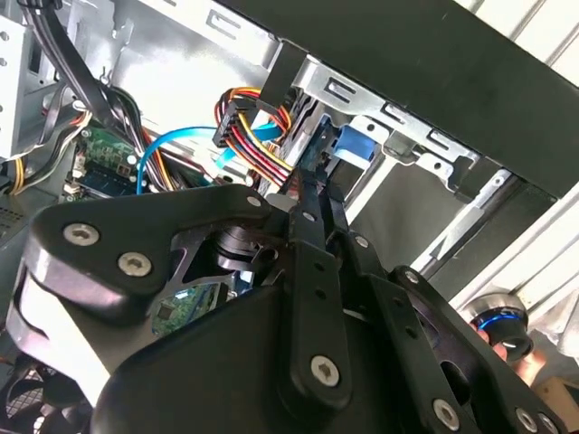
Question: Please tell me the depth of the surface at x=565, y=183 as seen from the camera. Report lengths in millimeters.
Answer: About 144 millimeters.

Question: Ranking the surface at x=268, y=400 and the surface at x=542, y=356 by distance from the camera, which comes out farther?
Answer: The surface at x=542, y=356.

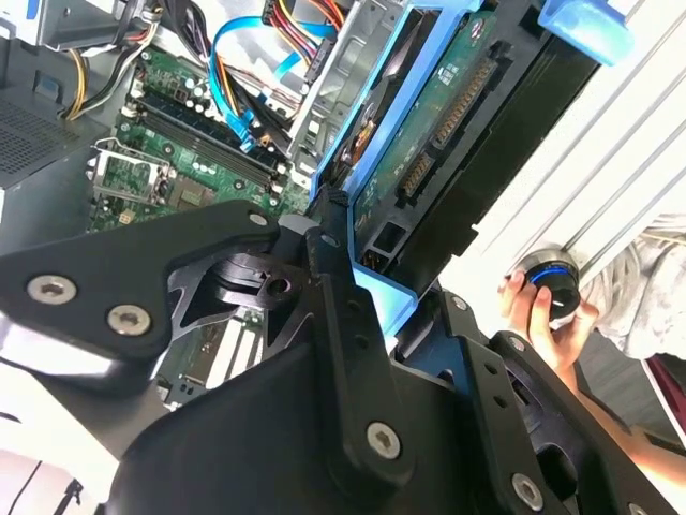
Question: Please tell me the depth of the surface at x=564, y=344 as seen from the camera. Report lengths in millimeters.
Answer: About 495 millimeters.

